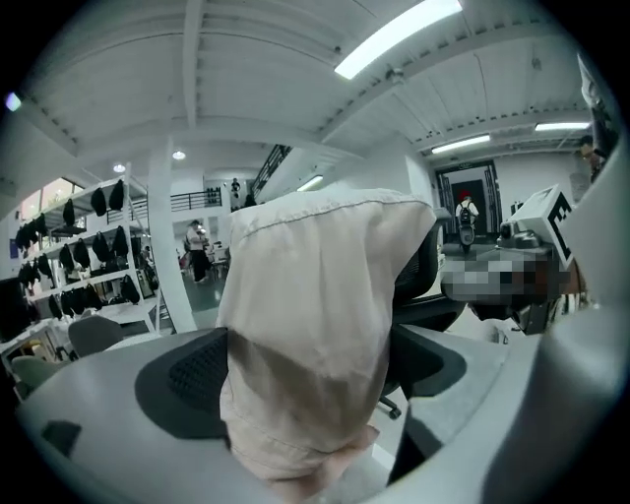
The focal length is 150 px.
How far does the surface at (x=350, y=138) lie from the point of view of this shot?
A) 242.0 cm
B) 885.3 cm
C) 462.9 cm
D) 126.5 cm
A)
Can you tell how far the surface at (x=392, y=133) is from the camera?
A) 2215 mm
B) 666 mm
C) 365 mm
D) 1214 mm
A)
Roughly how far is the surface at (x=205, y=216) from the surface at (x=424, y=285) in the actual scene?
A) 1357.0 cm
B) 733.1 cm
B)
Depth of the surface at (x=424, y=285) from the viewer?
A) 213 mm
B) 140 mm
A)
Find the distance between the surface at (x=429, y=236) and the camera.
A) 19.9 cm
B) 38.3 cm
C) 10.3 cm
A)
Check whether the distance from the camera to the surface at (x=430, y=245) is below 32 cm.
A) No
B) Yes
B)
